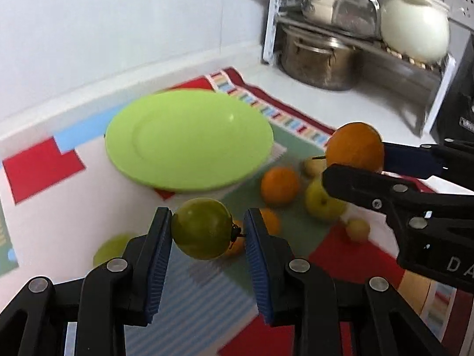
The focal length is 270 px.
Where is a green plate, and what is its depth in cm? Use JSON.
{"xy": [189, 147], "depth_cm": 34.8}
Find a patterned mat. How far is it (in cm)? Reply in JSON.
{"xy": [36, 200], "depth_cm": 26.7}
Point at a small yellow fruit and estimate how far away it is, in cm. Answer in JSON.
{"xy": [358, 229], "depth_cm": 22.8}
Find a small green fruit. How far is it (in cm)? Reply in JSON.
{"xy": [203, 228], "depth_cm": 10.6}
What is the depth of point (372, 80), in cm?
60.7
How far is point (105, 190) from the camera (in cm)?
28.8
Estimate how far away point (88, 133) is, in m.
0.361
